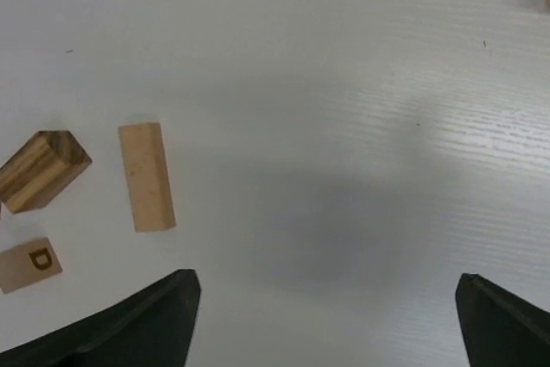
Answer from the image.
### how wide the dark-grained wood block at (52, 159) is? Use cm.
3.9 cm

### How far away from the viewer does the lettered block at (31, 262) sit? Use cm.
34.0 cm

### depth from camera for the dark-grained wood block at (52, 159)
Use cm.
31.5 cm

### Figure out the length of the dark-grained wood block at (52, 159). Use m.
0.067 m

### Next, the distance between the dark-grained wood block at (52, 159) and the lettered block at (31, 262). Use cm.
8.3 cm

